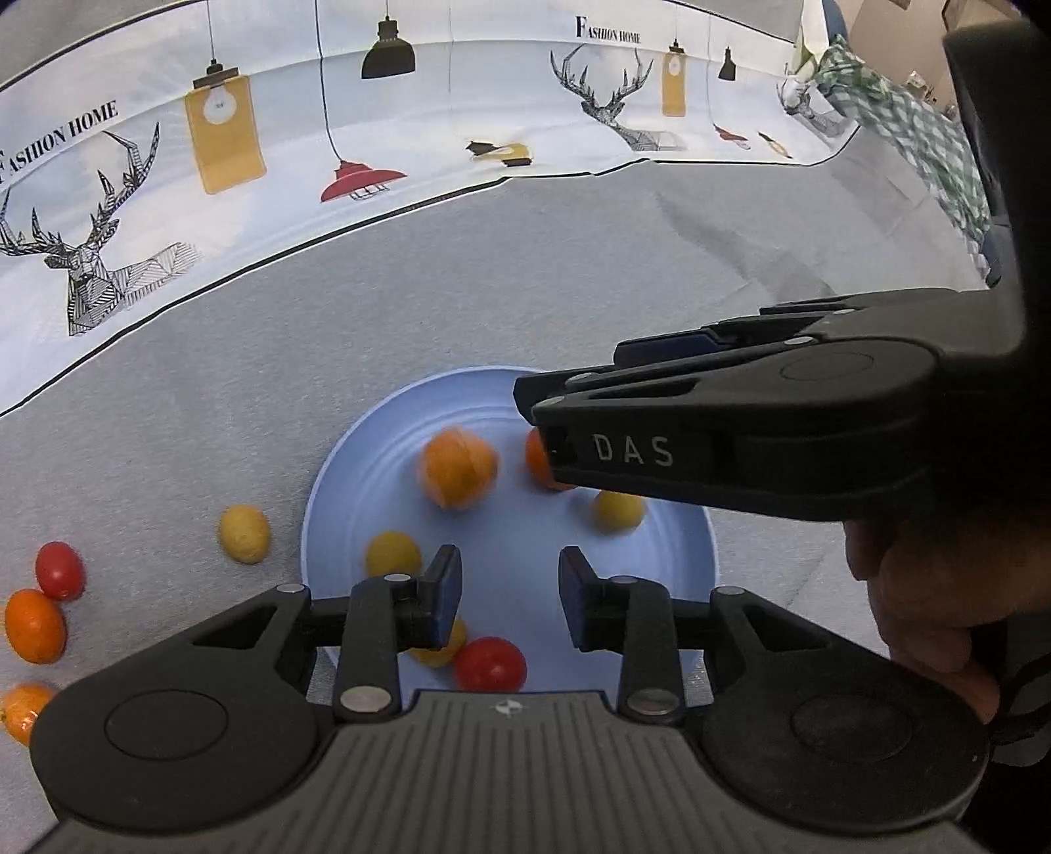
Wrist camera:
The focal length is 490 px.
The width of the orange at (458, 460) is 1.4 inches.
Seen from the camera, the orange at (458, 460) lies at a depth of 8.8 inches.
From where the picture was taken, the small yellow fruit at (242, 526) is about 7.9 inches away.
